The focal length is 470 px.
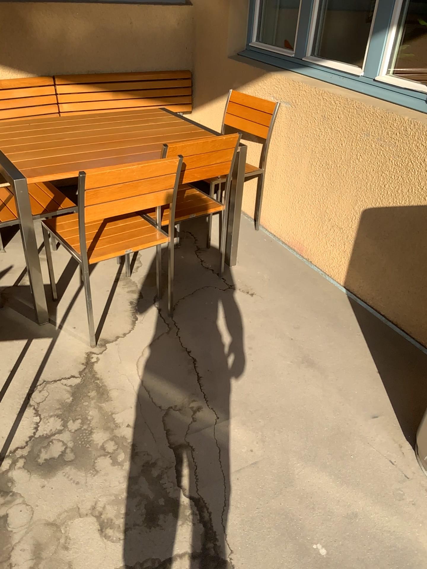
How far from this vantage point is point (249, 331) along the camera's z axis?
2.40 meters

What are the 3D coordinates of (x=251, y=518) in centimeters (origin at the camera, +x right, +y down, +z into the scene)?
(12, 77, 154)

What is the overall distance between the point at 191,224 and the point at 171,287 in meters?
0.74

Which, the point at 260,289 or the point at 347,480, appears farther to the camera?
the point at 260,289

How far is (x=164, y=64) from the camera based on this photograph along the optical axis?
372cm

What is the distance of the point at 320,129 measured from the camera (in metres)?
2.67

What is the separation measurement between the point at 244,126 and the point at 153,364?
5.93 feet

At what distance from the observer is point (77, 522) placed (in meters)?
1.50

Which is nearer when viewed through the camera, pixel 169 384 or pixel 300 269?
pixel 169 384

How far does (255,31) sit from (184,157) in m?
1.64

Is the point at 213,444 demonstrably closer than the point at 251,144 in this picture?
Yes

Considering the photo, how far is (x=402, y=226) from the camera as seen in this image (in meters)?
2.29

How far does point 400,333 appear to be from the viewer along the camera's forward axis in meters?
2.44

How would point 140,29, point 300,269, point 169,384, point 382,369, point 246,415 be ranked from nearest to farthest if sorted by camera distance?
point 246,415, point 169,384, point 382,369, point 300,269, point 140,29

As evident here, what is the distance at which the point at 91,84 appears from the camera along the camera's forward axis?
3471 mm

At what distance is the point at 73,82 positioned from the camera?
339 centimetres

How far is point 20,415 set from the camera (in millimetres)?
1845

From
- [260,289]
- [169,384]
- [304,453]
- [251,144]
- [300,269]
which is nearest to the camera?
[304,453]

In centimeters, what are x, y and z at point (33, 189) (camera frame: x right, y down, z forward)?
(-95, -49, 249)

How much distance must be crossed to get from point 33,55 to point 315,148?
6.69 feet

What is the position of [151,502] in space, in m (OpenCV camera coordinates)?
(-0.21, 0.73, 1.57)

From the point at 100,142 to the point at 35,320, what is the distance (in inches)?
37.5

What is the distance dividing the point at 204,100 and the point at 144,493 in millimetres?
2991
